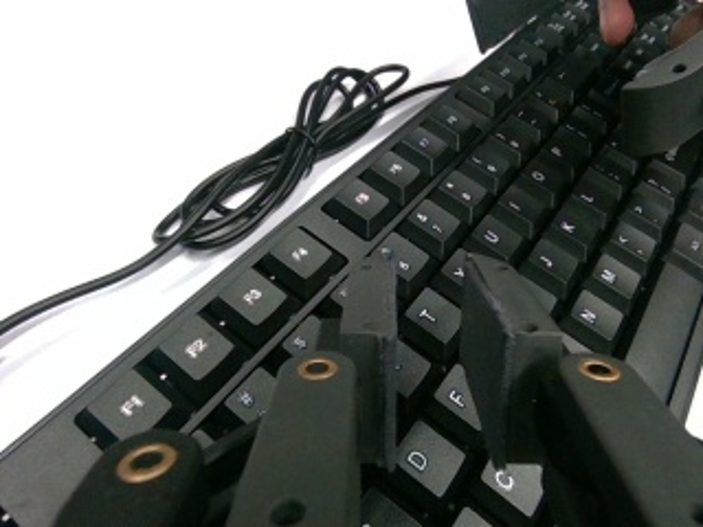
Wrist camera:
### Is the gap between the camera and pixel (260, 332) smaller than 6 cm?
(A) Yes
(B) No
(B) No

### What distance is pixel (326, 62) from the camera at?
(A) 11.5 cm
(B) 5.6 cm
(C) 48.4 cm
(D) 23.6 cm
(D) 23.6 cm

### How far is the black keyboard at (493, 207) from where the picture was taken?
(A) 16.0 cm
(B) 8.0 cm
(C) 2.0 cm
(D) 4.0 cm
(A) 16.0 cm

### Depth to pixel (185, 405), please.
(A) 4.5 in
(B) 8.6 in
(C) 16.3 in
(A) 4.5 in

